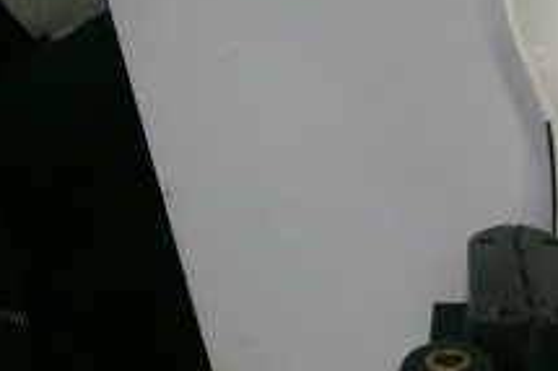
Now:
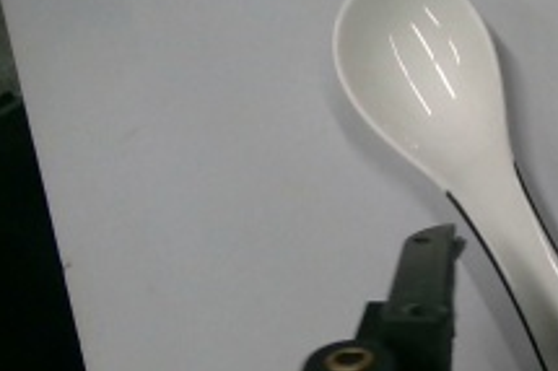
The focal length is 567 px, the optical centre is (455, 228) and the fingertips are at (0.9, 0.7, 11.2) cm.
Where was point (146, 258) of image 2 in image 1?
[254, 189]
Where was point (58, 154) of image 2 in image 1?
[152, 75]
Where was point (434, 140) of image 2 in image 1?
out of view
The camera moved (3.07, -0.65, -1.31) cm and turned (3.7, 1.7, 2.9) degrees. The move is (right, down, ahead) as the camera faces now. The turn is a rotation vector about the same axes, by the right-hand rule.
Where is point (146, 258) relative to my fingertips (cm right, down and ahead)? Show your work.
Match in image 1: (254, 189)
Lens distortion: small
With the camera's turn undone = (254, 189) rotated by (-3.7, -1.7, -2.9) degrees = (234, 236)
Shift in x = 234 − 146 = 88 px
Pixels from centre = 234 − 455 = -221 px
Depth = (focal length × move right − pixels from centre × move ahead) / shift = (567 × 3.07 − (-221) × (-1.31)) / 88 = (1740.69 − 289.51) / 88 = 1451.18 / 88 = 16.5 cm
Right of the camera = (x − centre x) × depth / focal length = (146 − 455) × 16.5 / 567 = -9.0 cm
Down from the camera = (y − centre y) × depth / focal length = (258 − 228) × 16.5 / 567 = 0.9 cm
Offset = (right, down, depth) − fingertips = (-9.0, 0.9, 16.5) − (0.9, 0.7, 11.2) = (-9.9, 0.2, 5.3) cm
Between the fingers? no
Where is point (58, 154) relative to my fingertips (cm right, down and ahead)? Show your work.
Match in image 1: (152, 75)
Lens distortion: small
With the camera's turn undone = (152, 75) rotated by (-3.7, -1.7, -2.9) degrees = (128, 127)
Shift in x = 128 − 58 = 70 px
Pixels from centre = 128 − 455 = -327 px
Depth = (focal length × move right − pixels from centre × move ahead) / shift = (567 × 3.07 − (-327) × (-1.31)) / 70 = (1740.69 − 428.37) / 70 = 1312.32 / 70 = 18.7 cm
Right of the camera ≈ -13.3 cm
Down from the camera ≈ -2.5 cm
Offset = (right, down, depth) − fingertips = (-13.3, -2.5, 18.7) − (0.9, 0.7, 11.2) = (-14.2, -3.2, 7.5) cm
Between the fingers? no
